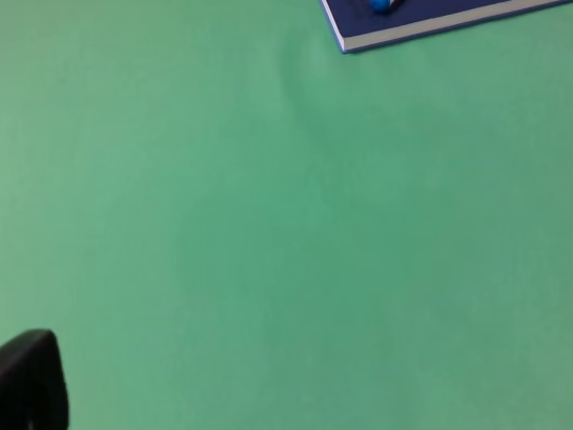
The camera sees pixel [431, 55] at a depth of 480 mm.
The camera sees pixel [376, 327] at a depth of 371 mm.
The camera sees pixel [528, 342] at a depth of 363 mm.
The camera sees pixel [0, 268] at a depth of 400 mm.
